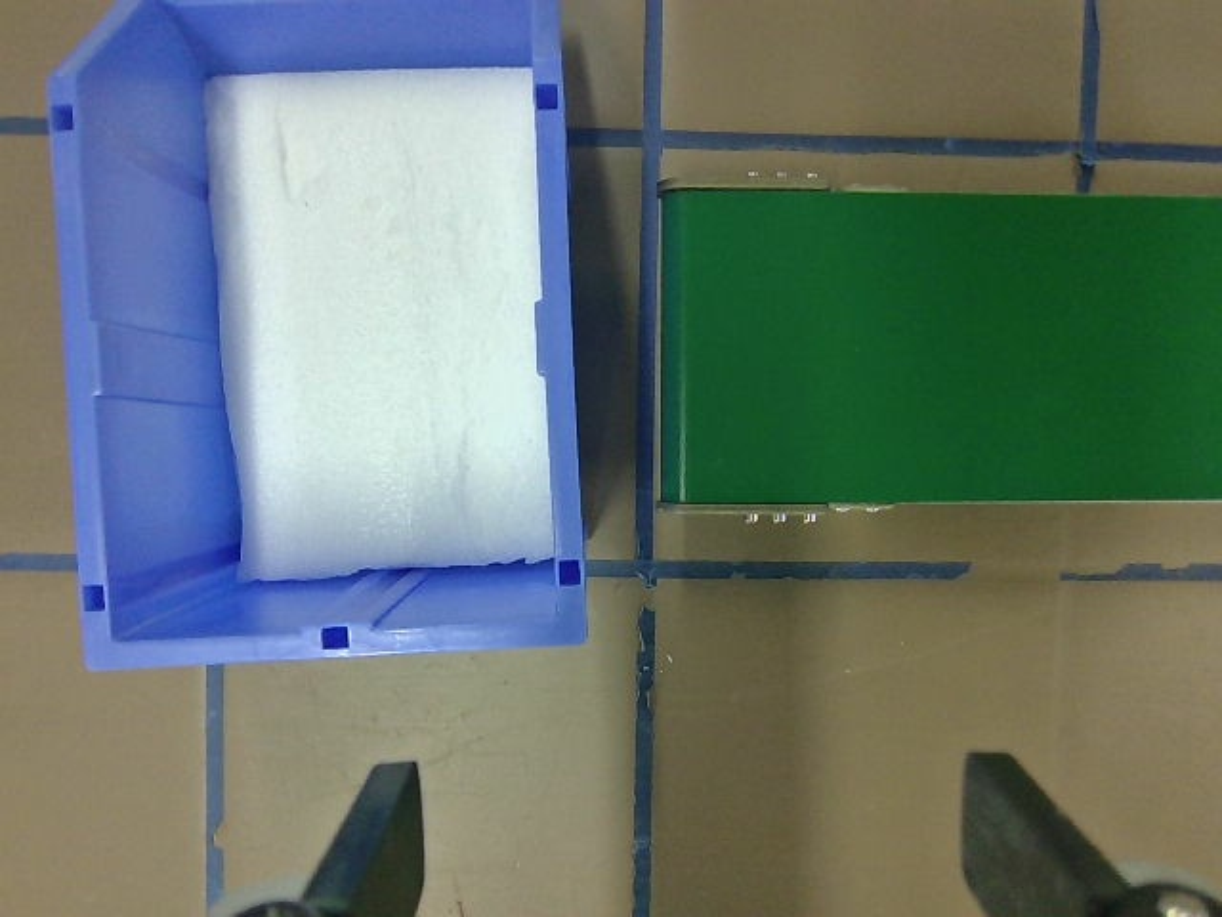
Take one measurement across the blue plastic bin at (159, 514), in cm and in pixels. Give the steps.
Real size ≈ 20.0 cm
Edges: (65, 337), (570, 312)
Size in the image = √((570 - 65)² + (337 - 312)²) = 506 px
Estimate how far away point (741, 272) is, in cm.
42.1
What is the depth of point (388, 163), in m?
0.46
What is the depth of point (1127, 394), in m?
0.43
